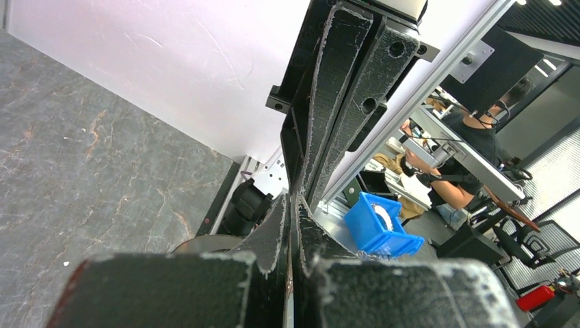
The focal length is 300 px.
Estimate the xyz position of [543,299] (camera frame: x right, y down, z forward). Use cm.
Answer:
(263.4, 143.3, 310.0)

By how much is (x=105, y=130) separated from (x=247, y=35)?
0.41 meters

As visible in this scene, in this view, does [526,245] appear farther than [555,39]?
No

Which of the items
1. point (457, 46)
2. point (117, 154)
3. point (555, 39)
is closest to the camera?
point (117, 154)

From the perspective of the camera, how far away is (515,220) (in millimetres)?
3377

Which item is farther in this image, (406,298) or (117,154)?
(117,154)

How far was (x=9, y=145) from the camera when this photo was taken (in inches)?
20.48

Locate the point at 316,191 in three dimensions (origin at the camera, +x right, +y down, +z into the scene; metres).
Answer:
(0.013, 0.016, 0.172)

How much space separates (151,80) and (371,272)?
3.008 feet

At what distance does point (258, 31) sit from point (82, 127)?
463mm

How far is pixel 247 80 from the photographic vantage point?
0.80m

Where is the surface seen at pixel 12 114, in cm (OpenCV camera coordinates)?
(-54.9, -9.8, 57.0)

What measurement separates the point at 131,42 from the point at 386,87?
2.697ft

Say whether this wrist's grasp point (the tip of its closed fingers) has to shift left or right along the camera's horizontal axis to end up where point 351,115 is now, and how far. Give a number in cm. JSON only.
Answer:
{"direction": "right", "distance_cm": 3.4}

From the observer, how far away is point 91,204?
0.53 m

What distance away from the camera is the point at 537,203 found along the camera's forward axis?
3697mm

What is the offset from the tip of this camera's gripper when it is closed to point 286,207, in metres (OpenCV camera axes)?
(-0.002, 0.000, -0.022)

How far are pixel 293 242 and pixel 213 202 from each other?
0.62 meters

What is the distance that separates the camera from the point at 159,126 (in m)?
0.80

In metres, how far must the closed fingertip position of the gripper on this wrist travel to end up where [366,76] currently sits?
0.08

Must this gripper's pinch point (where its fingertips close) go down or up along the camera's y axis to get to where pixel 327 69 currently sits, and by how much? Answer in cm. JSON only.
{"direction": "up", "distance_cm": 7.1}

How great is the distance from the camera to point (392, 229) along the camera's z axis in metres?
0.96

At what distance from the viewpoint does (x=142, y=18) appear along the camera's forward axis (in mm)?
740

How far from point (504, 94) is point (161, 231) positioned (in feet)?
3.05

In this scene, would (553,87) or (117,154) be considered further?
(553,87)

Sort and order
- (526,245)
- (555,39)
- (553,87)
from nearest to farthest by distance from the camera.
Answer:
(526,245) → (555,39) → (553,87)

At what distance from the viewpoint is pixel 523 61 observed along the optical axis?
0.78 meters
